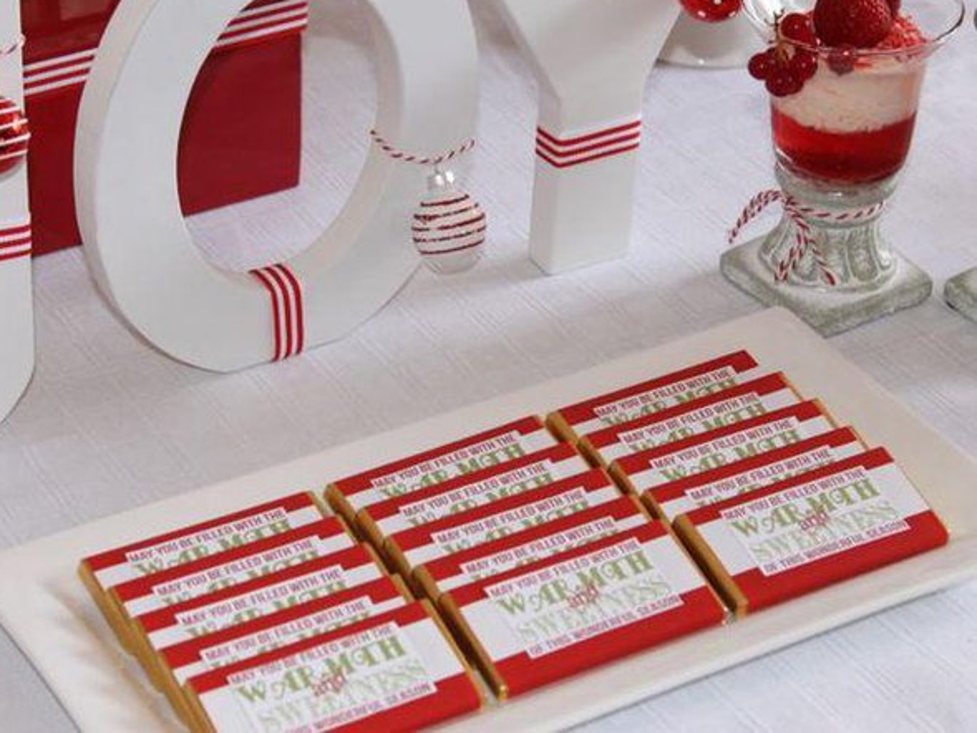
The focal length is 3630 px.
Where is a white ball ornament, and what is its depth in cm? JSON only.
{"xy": [448, 226], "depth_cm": 125.2}
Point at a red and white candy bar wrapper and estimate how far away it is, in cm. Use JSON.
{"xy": [583, 607], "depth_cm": 112.0}
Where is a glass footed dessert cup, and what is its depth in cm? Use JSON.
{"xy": [843, 153], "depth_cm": 126.5}
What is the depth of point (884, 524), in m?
1.16
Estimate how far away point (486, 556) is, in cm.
113.3
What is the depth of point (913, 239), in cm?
134.7
